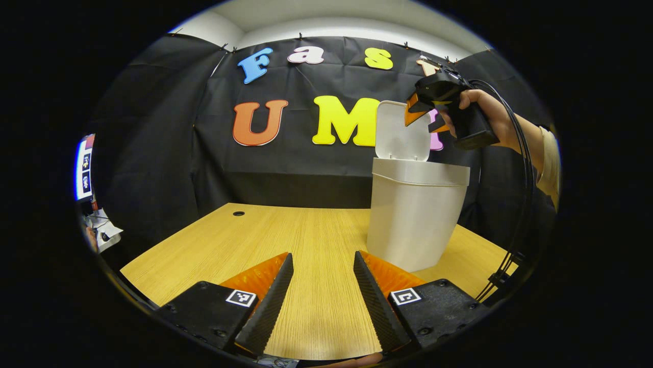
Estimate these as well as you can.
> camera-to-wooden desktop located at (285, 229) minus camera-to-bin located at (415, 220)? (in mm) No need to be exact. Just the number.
258
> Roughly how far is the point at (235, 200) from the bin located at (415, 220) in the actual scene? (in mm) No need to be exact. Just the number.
758
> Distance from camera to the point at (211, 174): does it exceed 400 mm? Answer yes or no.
Yes.
